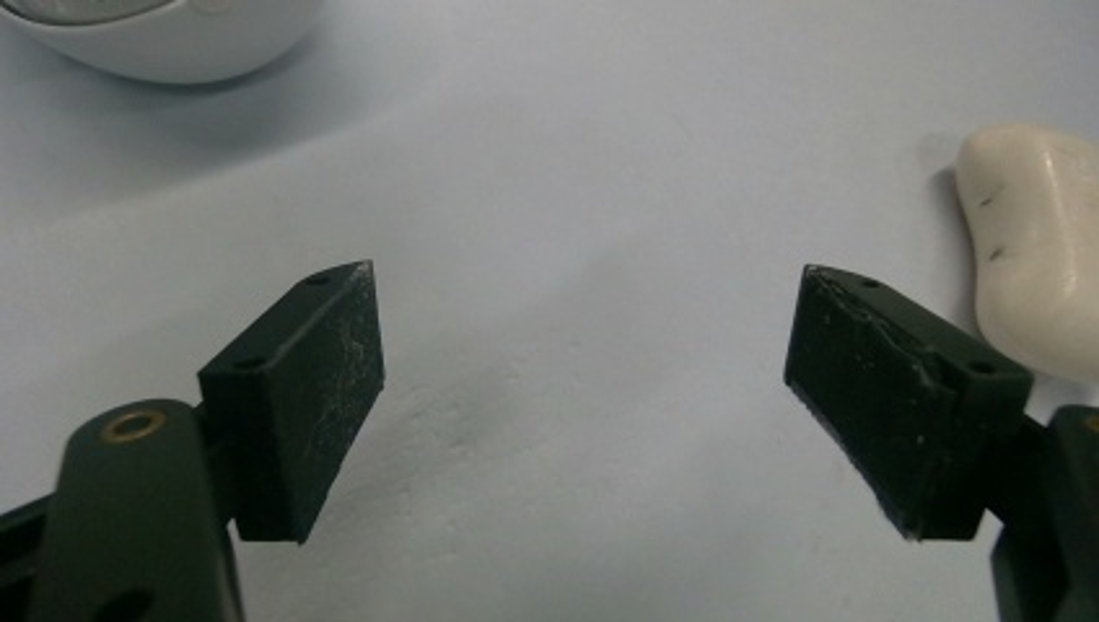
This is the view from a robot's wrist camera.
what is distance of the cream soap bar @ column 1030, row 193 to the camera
Depth: 18.1 centimetres.
